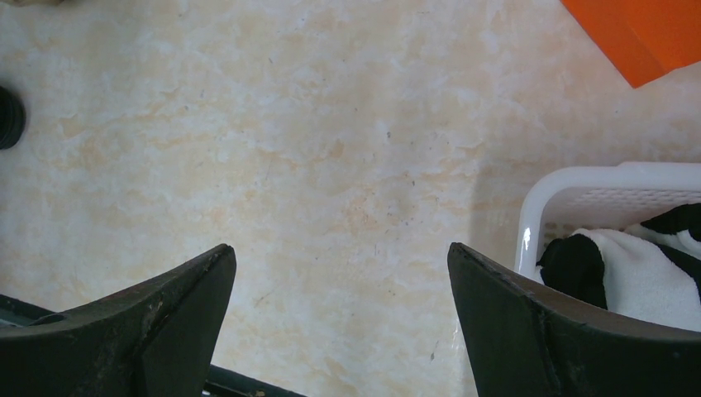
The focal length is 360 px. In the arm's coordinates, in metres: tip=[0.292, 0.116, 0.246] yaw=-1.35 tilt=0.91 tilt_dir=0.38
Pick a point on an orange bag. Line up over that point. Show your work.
Orange bag: at (643, 31)
Spot straight below the gripper: (387, 226)
Error right in the picture ≈ 0.203 m
Error up in the picture ≈ 0.157 m
Picture right, in the arm's axes = (cos(yaw), sin(yaw)) = (cos(-1.35), sin(-1.35)) = (0.219, -0.976)
Picture up, in the arm's axes = (-sin(yaw), cos(yaw)) = (0.976, 0.219)
Move = error right · picture right + error up · picture up = 0.203 · (0.219, -0.976) + 0.157 · (0.976, 0.219) = (0.198, -0.164) m
Goal = tip + move = (0.292, 0.116) + (0.198, -0.164) = (0.490, -0.048) m
Distance to move = √(0.198² + (-0.164)²) = 0.257 m
Lined up before moving (within 0.02 m)? 0.257 ≥ 0.02, so no
